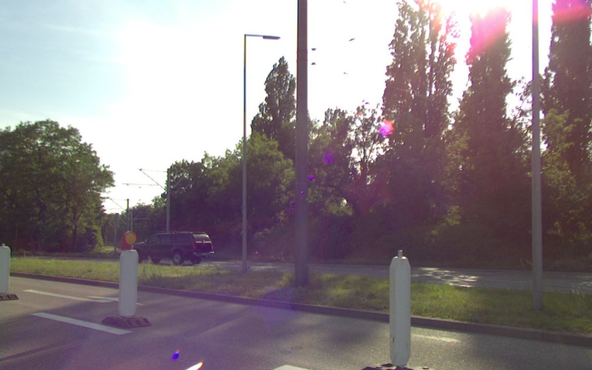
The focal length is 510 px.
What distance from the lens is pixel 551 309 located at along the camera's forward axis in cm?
802

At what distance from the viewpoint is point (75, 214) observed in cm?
4732

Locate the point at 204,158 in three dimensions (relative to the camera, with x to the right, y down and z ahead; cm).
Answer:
(-984, -269, 5485)

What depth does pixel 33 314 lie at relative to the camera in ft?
30.4

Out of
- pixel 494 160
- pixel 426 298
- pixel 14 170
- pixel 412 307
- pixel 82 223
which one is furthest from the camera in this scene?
pixel 82 223

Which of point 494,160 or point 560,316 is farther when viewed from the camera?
point 494,160

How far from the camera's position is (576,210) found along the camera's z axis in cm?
2825

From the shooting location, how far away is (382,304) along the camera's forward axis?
8.99 m

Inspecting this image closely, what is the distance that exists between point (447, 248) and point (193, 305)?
20718mm

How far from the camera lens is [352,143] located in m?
36.6

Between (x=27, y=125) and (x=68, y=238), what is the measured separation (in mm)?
12160

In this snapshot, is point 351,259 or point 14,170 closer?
point 351,259

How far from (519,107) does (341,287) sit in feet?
82.4

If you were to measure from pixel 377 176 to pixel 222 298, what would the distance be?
78.4ft

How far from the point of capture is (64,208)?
4672 centimetres

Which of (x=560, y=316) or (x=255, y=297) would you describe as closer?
(x=560, y=316)

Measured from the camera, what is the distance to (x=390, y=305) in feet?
28.8

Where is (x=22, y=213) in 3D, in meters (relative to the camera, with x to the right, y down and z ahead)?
(-26.82, 2.73, 48.95)

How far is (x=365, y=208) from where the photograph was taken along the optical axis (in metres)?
38.1

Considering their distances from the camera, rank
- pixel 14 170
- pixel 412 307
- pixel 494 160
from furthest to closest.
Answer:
pixel 14 170 > pixel 494 160 > pixel 412 307

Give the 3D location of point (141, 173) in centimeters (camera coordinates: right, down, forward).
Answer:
(-1239, -91, 4072)

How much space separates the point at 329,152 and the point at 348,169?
1879 millimetres

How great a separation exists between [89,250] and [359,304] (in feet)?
149
